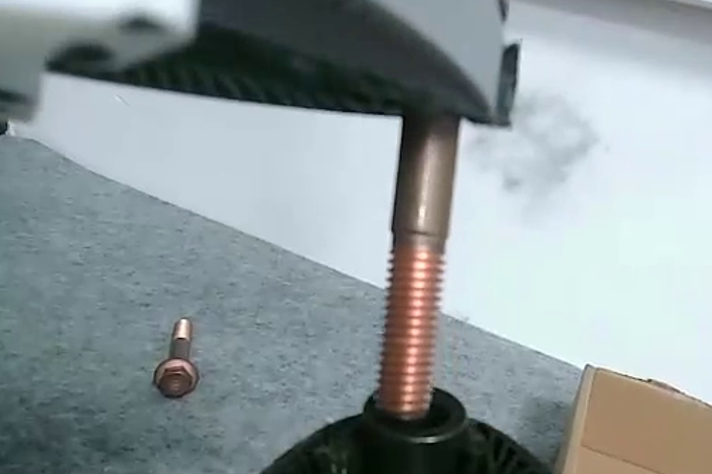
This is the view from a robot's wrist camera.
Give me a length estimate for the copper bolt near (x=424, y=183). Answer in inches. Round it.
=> 2in.
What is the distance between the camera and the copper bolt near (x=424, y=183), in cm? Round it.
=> Around 10cm.
